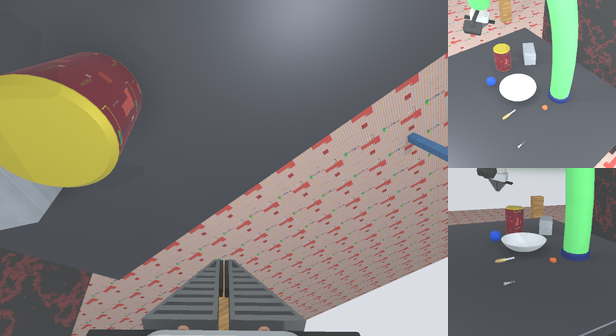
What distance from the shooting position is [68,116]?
108 millimetres

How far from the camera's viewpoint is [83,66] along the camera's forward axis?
134 mm

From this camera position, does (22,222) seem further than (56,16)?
Yes

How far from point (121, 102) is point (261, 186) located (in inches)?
47.69

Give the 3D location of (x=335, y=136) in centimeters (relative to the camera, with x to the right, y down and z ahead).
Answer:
(66.2, -19.0, 116.7)

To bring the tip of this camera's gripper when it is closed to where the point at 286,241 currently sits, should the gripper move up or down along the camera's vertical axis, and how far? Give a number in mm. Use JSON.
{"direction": "down", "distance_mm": 604}

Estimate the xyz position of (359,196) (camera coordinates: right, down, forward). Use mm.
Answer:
(1087, 228, 1571)

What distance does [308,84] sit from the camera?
237mm

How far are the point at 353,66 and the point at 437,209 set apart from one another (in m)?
2.66

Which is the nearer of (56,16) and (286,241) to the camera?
(56,16)

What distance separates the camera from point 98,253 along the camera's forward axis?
348mm

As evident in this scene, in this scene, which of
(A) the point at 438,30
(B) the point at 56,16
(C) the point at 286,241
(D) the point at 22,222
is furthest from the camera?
(C) the point at 286,241

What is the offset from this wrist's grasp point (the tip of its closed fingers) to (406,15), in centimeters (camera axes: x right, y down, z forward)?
(19.8, -23.2, 7.8)

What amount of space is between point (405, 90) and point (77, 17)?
1.47 metres

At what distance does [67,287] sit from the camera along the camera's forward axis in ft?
1.53

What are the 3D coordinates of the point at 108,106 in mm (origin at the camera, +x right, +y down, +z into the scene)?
(-73, -39, 124)

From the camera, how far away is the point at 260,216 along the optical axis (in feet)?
4.86

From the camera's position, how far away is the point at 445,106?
1192 mm

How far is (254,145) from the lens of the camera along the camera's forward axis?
0.903 feet

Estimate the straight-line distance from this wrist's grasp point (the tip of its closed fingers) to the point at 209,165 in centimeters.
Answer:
16.3

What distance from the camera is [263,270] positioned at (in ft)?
6.64

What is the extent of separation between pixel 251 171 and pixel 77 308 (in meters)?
0.53

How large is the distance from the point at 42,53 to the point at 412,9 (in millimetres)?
372

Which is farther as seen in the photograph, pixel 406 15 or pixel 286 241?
pixel 286 241

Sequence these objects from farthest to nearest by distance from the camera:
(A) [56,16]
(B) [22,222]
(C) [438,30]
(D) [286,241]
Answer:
1. (D) [286,241]
2. (C) [438,30]
3. (B) [22,222]
4. (A) [56,16]

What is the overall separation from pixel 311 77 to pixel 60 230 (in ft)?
1.36

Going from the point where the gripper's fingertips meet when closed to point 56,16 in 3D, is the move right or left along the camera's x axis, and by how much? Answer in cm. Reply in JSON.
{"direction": "left", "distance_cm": 14.0}
